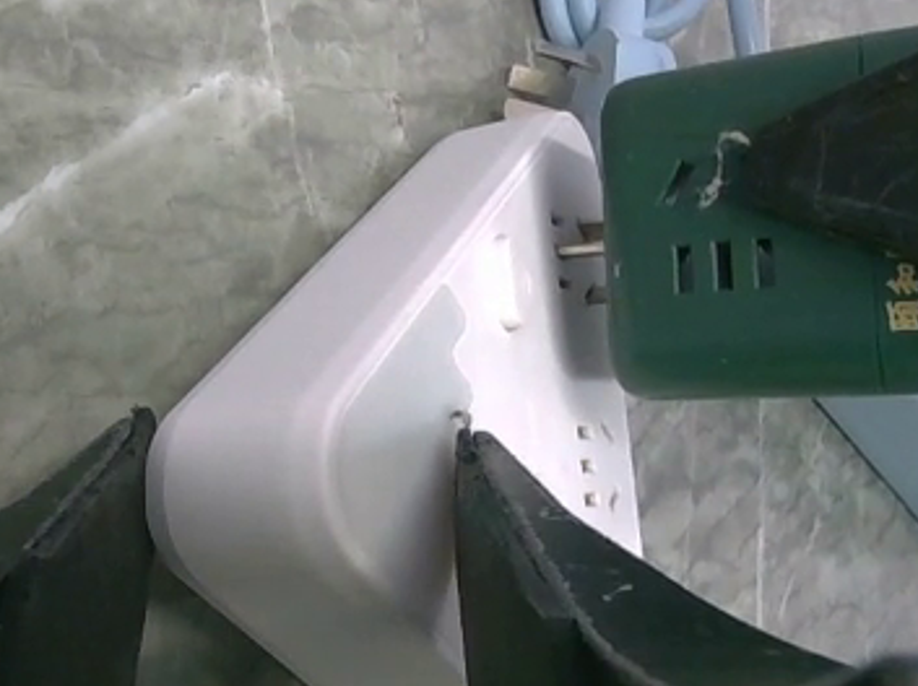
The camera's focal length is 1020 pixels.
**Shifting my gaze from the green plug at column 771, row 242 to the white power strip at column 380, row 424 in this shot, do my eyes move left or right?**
left

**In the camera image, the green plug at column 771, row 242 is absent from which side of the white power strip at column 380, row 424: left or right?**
left

